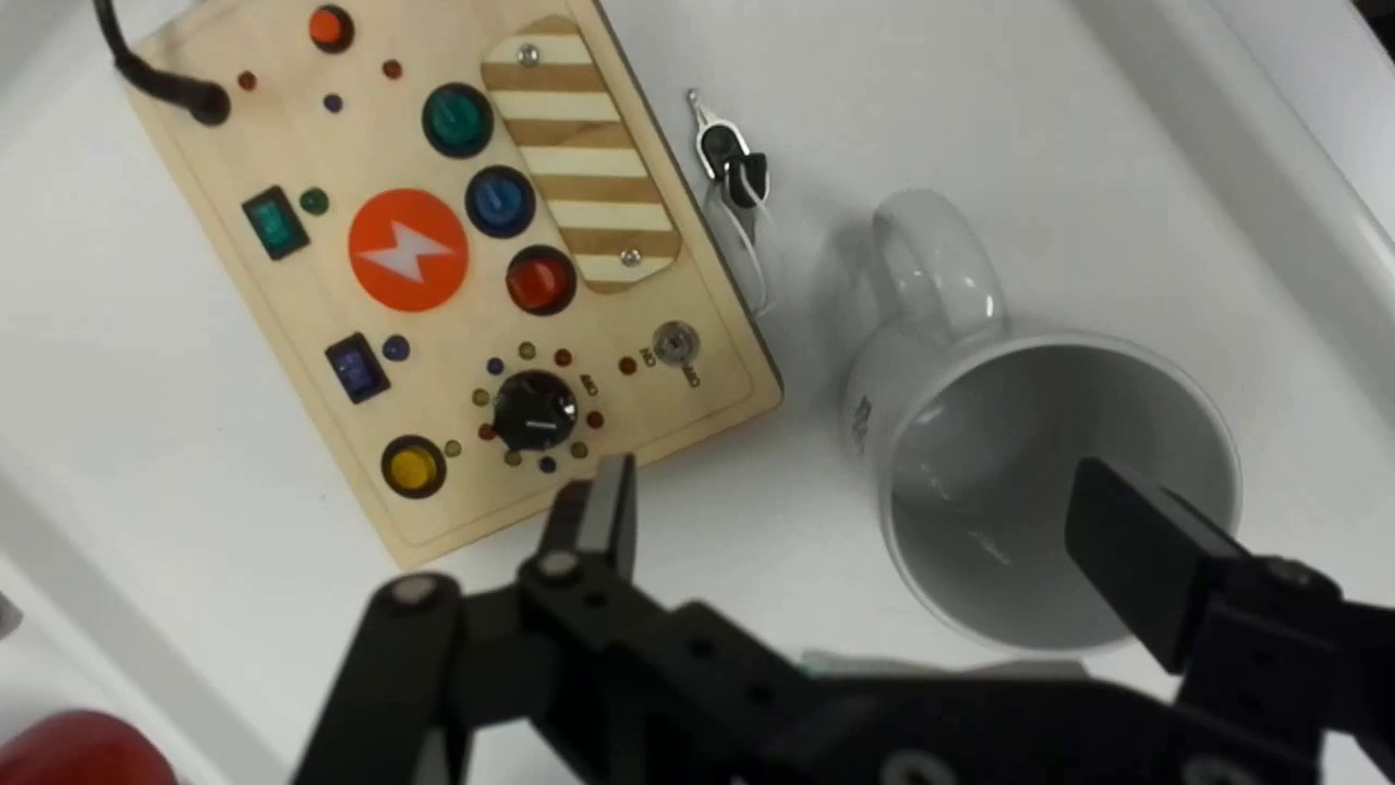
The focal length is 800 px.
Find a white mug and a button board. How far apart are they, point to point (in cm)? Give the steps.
White mug: at (992, 492), depth ≈ 27.6 cm
Button board: at (457, 337), depth ≈ 26.5 cm
Offset across the image ≈ 18.9 cm
Depth offset = 27.6 - 26.5 = 1.1 cm
Distance = √(offset across the image² + depth offset²) = √(18.9² + 1.1²) = 18.9 cm
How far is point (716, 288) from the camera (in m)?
0.258
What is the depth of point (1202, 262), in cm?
26.7
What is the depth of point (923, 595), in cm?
20.2
